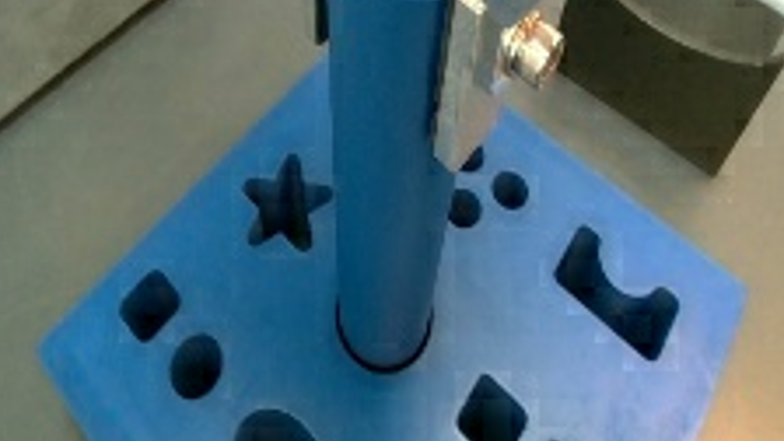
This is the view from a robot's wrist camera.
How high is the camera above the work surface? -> 27.0 centimeters.
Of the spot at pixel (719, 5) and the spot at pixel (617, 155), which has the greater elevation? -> The spot at pixel (719, 5).
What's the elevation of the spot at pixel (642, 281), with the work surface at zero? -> 5.0 centimeters.
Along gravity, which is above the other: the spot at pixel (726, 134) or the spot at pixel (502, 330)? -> The spot at pixel (502, 330).
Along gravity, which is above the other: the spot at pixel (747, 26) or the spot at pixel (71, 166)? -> The spot at pixel (747, 26).
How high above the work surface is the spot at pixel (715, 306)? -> 5.0 centimeters.
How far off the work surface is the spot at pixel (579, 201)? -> 5.0 centimeters.
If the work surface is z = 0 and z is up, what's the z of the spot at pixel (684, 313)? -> 5.0 centimeters.
